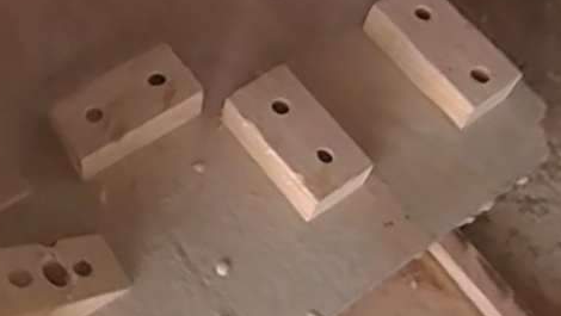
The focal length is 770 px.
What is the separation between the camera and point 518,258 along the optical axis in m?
0.459

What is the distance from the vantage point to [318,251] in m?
0.402

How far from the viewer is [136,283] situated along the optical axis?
1.243 ft

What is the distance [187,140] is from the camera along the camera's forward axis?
0.419 meters

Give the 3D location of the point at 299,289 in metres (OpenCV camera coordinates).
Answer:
(0.009, 0.065, 0.391)

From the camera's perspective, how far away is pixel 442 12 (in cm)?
45.2

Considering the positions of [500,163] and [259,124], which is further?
[500,163]

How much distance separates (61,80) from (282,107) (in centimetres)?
12.2

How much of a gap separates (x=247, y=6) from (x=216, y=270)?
16.9cm

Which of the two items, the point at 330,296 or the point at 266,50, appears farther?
the point at 266,50

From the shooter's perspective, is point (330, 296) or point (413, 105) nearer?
point (330, 296)

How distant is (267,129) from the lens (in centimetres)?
40.0

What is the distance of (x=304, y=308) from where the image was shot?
0.387 metres

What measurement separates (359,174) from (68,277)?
0.499 feet

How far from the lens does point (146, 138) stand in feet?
1.318

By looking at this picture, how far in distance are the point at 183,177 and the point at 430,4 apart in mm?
175

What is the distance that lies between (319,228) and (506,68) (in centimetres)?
13.6

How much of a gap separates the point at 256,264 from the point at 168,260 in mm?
44

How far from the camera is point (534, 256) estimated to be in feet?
1.513

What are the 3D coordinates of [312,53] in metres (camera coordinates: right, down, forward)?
(0.018, -0.062, 0.460)

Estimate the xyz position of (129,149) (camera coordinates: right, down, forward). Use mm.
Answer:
(-80, -4, 402)
